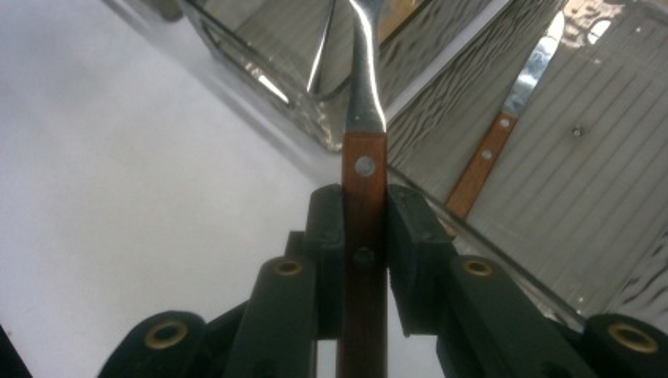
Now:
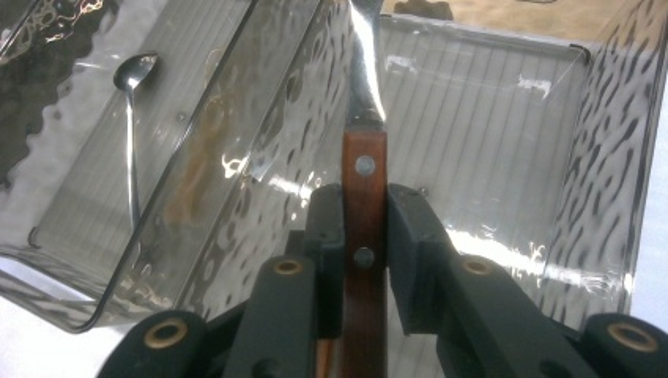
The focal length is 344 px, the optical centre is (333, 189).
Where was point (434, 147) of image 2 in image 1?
[598, 101]
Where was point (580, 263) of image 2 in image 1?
out of view
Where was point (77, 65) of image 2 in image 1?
out of view
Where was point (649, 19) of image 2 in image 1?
out of view
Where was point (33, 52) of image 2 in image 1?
out of view
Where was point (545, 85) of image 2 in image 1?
out of view
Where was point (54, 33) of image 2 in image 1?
out of view
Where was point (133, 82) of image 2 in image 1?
out of view
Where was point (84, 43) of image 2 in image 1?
out of view
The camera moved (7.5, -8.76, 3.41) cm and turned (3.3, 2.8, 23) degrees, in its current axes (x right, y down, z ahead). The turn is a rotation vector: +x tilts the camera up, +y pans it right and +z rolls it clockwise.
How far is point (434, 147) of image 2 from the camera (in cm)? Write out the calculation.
In image 1: (598, 101)
Lens distortion: small
Corrected for the turn = (598, 101) rotated by (-3.3, -2.8, -23) degrees = (520, 36)
Disparity in y = 36 - 147 = -111 px
Pixels from centre = 36 - 189 = -153 px
Depth = (focal length * move down - pixels from centre * move ahead) / disparity = (344 * (-8.76) - (-153) * 3.41) / (-111) = (-3013.44 - (-521.73)) / (-111) = -2491.71 / (-111) = 22.4 cm
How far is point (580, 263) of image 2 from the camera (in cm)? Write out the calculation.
In image 1: out of view, so can't triangulate
Estimated depth: about 14.9 cm
